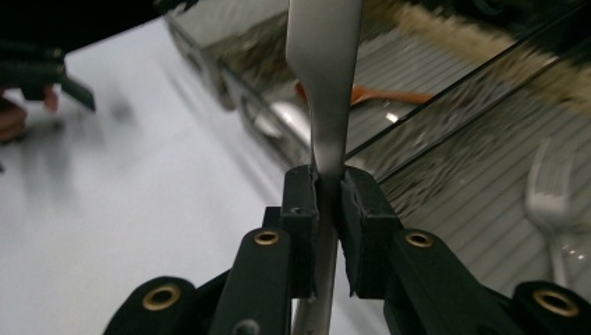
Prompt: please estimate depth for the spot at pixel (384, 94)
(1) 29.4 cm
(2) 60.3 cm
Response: 1

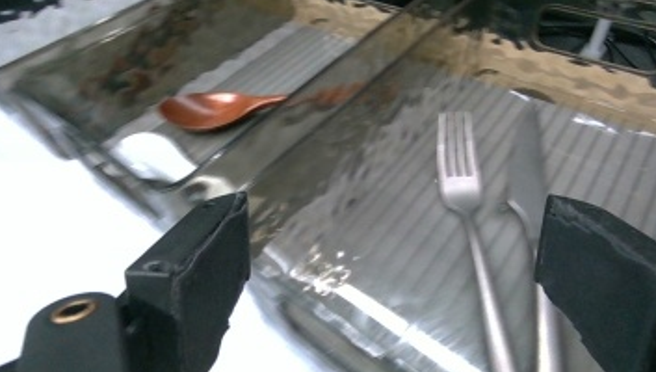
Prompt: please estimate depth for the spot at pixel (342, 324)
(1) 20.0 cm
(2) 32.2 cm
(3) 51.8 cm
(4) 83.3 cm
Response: 1

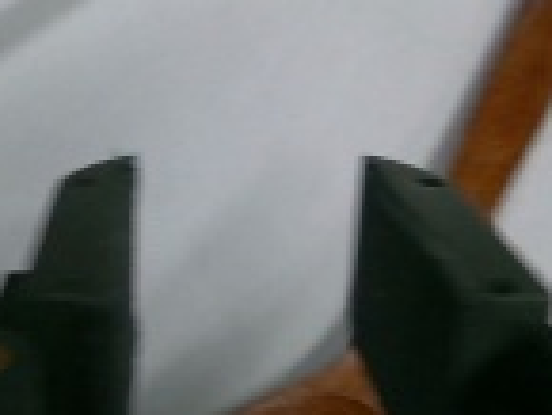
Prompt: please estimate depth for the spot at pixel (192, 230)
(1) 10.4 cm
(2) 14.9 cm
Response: 2

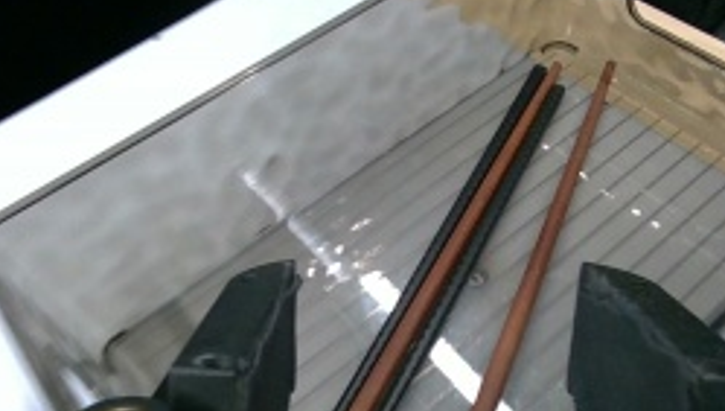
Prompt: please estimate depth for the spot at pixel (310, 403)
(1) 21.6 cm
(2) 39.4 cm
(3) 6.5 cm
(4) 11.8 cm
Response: 1

